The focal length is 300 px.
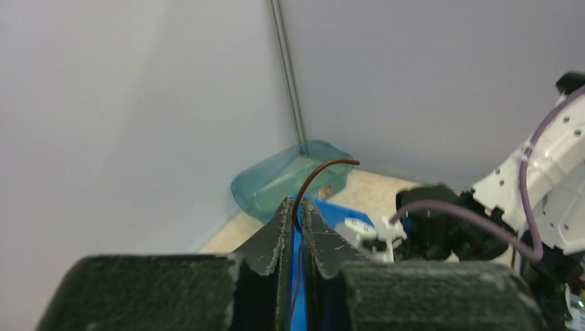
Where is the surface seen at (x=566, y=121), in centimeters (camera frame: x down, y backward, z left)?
(-5.5, -36.5, -33.3)

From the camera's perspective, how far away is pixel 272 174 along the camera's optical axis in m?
1.031

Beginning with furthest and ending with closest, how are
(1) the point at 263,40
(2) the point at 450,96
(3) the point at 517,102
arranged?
(1) the point at 263,40, (2) the point at 450,96, (3) the point at 517,102

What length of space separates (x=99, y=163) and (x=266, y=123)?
52.0cm

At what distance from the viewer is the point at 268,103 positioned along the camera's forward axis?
3.268ft

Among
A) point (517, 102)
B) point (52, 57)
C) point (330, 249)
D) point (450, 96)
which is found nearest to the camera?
point (330, 249)

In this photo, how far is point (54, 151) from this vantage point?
55.1 cm

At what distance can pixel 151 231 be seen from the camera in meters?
0.744

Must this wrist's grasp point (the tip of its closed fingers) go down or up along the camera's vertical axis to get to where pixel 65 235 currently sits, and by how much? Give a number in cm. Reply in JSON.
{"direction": "down", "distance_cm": 12.1}

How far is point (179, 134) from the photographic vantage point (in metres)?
0.754

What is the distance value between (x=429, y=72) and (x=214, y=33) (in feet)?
1.875

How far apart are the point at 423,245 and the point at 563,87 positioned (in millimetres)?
276

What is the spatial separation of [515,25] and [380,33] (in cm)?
29.9

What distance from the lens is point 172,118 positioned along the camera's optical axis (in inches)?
28.69

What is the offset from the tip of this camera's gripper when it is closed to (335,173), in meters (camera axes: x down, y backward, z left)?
(0.007, -0.857, -0.129)

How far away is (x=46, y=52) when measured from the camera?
1.692 ft

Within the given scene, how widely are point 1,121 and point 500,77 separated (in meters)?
0.994

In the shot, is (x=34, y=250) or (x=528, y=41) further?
(x=528, y=41)

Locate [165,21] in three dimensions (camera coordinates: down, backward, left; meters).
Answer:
(-0.327, -0.668, 0.298)

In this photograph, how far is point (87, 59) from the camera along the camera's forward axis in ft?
1.856

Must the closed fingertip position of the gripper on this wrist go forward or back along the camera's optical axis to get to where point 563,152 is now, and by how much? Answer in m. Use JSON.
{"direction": "forward", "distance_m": 0.204}

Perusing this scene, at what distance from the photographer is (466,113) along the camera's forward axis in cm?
77.7

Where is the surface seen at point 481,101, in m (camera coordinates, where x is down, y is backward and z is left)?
(-0.162, -0.741, -0.461)

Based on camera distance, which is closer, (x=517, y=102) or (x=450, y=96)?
(x=517, y=102)

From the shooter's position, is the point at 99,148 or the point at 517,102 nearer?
the point at 99,148

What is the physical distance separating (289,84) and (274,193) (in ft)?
1.260

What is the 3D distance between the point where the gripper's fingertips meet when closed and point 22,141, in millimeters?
603
